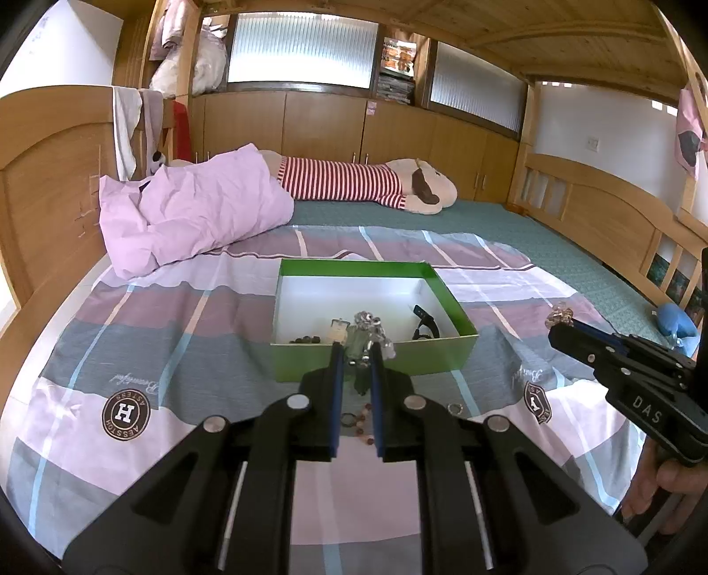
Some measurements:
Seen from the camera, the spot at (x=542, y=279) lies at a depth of 66.9 cm.
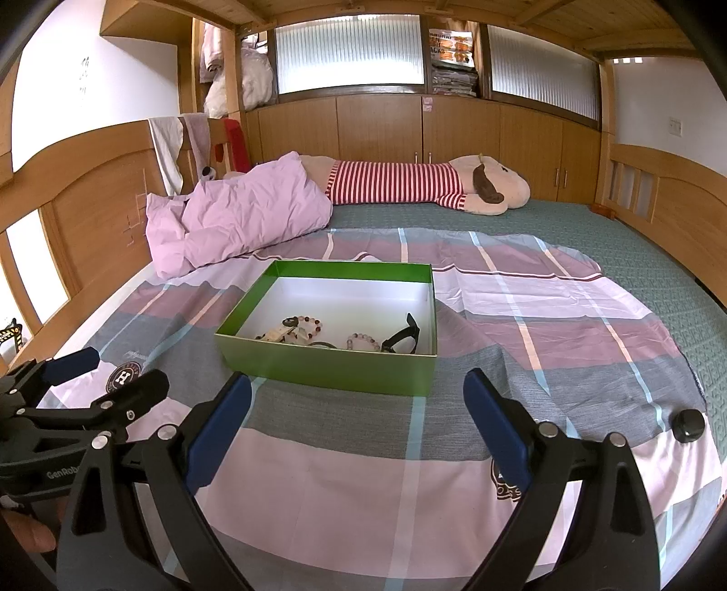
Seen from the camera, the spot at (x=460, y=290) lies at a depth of 49.8 cm.
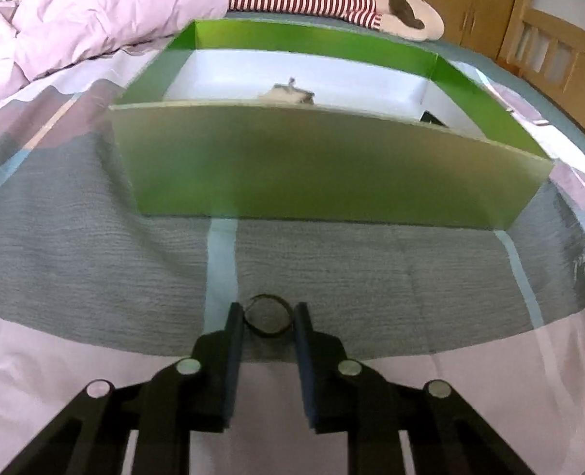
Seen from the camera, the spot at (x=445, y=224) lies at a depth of 18.3 cm.
